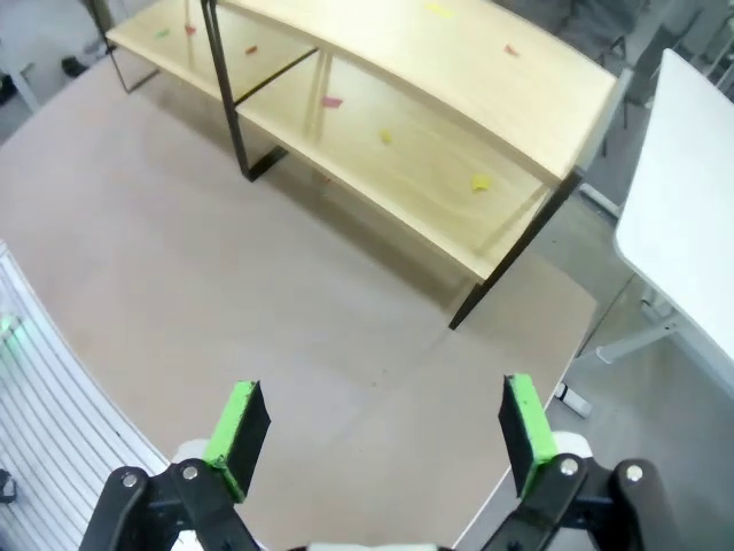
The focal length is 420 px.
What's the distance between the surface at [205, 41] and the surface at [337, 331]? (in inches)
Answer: Around 20.3 in.
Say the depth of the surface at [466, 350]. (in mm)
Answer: About 574 mm from the camera.
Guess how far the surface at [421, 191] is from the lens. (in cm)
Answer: 48.2 cm.
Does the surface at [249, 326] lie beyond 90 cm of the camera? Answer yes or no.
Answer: No.
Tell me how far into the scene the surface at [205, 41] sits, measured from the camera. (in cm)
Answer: Roughly 56.5 cm from the viewpoint.
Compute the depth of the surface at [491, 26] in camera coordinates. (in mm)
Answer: That's 349 mm.
